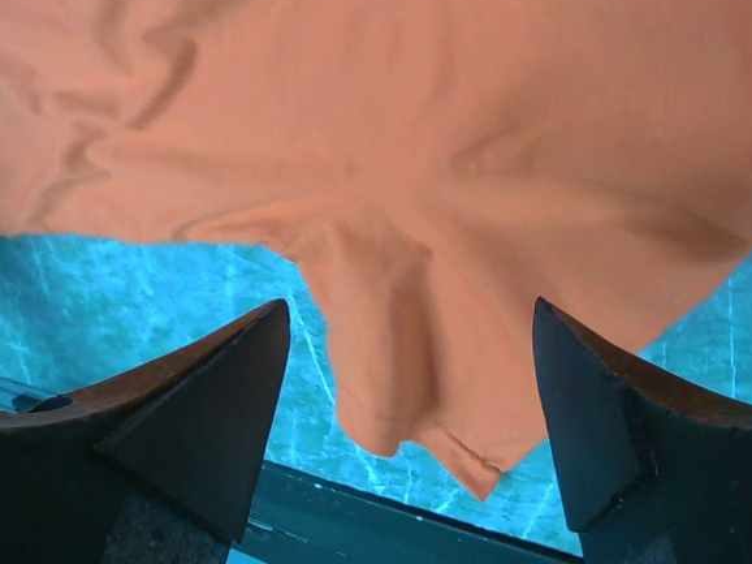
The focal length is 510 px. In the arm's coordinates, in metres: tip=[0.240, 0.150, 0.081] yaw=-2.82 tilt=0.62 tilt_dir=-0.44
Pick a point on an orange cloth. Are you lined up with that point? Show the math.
Orange cloth: pixel (470, 128)
Going straight down, the gripper lands at: (496, 225)
Error right in the image ~ -0.013 m
Error up in the image ~ 0.038 m
Image right, in the arm's axes = (cos(yaw), sin(yaw)) = (cos(-2.82), sin(-2.82)) = (-0.949, -0.316)
Image up, in the arm's axes = (-sin(yaw), cos(yaw)) = (0.316, -0.949)
Move = error right * image right + error up * image up = -0.013 * (-0.949, -0.316) + 0.038 * (0.316, -0.949) = (0.024, -0.032) m
Target = tip + move = (0.240, 0.150) + (0.024, -0.032) = (0.264, 0.118) m
Distance to move = sqrt(0.024**2 + (-0.032)**2) = 0.040 m
Lined up (within 0.02 m)? 0.040 >= 0.02, so no
